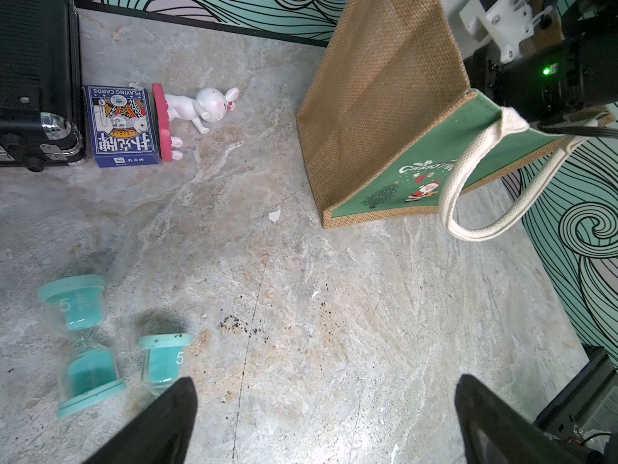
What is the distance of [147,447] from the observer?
0.230 feet

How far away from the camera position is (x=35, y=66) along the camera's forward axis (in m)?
0.26

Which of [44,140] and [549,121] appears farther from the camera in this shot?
[44,140]

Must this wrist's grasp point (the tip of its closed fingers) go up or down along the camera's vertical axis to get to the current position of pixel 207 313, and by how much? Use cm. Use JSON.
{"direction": "down", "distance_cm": 3.2}

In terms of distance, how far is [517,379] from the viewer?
407mm

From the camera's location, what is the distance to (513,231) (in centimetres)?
53.7

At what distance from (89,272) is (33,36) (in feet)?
0.71

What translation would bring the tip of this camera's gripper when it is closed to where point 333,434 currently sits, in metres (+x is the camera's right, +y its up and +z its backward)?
(0.022, -0.164, -0.197)

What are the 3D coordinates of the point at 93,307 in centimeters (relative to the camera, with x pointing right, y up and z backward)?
(-18.8, -6.3, -23.8)

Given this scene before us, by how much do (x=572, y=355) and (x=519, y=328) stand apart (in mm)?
150

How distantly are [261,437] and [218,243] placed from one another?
0.661ft

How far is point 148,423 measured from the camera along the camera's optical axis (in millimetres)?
73

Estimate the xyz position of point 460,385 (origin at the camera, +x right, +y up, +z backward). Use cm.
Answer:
(5.4, -5.1, -8.7)

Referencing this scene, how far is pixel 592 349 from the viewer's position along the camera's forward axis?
0.52m

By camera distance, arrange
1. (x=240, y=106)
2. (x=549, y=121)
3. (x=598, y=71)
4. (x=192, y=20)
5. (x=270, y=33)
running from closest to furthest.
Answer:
1. (x=598, y=71)
2. (x=549, y=121)
3. (x=240, y=106)
4. (x=192, y=20)
5. (x=270, y=33)

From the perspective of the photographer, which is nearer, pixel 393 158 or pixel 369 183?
pixel 393 158

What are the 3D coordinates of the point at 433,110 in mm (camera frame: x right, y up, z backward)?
(100, 91, -203)

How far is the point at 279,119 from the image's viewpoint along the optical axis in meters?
0.41

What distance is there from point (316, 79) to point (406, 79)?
0.538ft

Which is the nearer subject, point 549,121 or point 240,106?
point 549,121

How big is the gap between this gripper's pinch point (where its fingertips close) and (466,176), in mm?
196

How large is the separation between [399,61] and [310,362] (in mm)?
308

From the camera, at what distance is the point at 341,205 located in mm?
343

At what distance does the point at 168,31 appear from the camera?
396 mm

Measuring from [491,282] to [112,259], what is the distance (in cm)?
57.3

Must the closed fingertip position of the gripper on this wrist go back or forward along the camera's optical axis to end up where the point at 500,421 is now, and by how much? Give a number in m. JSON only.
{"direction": "back", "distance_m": 0.027}

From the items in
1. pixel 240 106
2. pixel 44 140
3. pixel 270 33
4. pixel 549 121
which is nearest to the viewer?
pixel 549 121
